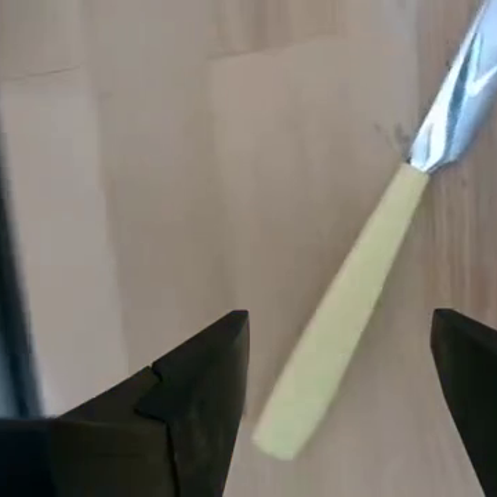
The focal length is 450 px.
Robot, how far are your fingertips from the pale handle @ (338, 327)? ~1.6 in
